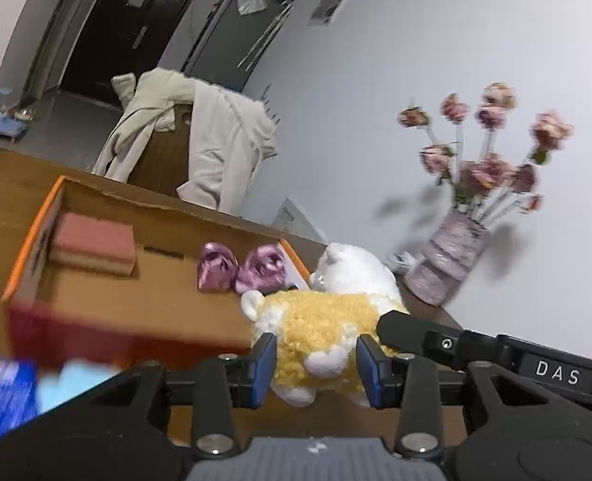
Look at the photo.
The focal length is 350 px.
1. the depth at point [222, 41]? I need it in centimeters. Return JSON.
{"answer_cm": 255.3}
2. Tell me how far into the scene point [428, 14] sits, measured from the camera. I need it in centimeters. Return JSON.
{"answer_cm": 117.8}
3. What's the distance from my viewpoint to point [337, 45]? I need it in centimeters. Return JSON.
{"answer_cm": 172.3}
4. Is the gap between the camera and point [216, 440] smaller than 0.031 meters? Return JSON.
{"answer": false}
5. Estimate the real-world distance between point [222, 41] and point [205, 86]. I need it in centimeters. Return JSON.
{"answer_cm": 195.0}
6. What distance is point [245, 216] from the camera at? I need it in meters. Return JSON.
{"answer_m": 2.049}
